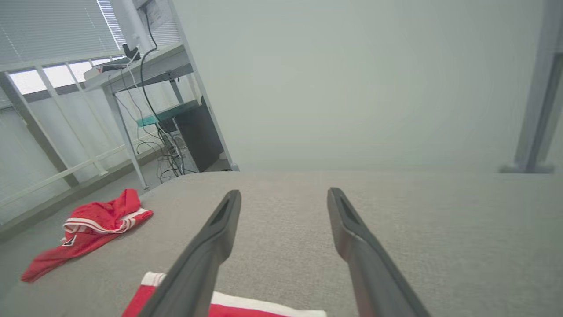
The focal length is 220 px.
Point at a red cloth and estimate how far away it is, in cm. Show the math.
Pixel: (100, 220)
Endpoints: (70, 217), (90, 252)
Size in the image = √((90 - 70)² + (252 - 217)²) = 40 px
Actual size ≈ 7.2 cm
Distance from the camera = focal length · actual size / size in the image = 220 · 7.2 / 40 = 39.6 cm
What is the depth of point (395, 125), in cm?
61.5
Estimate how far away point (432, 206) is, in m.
0.281
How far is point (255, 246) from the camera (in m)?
0.289
